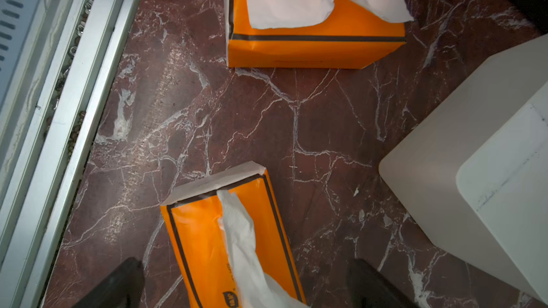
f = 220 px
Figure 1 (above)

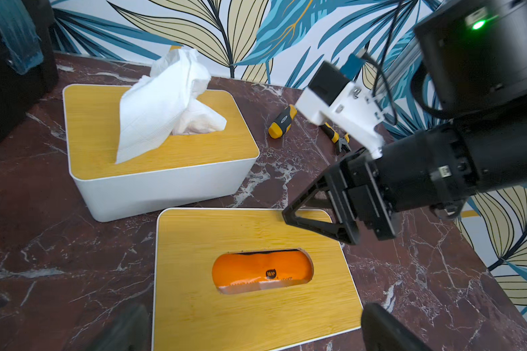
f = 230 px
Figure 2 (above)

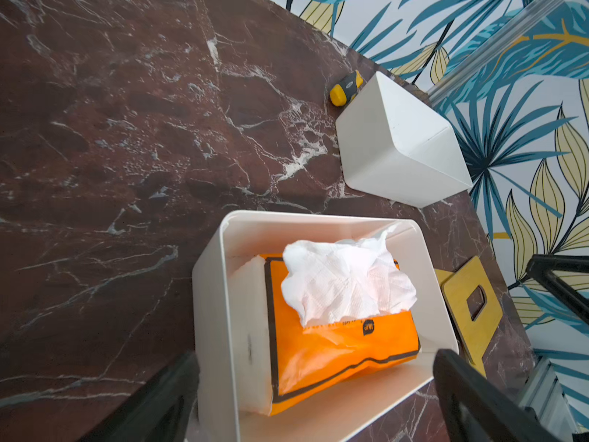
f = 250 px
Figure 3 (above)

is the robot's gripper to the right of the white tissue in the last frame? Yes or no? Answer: no
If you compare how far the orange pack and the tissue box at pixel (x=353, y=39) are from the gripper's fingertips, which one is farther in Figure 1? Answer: the tissue box
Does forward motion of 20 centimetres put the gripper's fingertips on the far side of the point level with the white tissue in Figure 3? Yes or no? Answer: yes
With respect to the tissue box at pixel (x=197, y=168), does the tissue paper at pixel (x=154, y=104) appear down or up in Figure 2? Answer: up
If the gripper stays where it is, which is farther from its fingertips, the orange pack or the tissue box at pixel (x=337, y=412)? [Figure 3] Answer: the tissue box
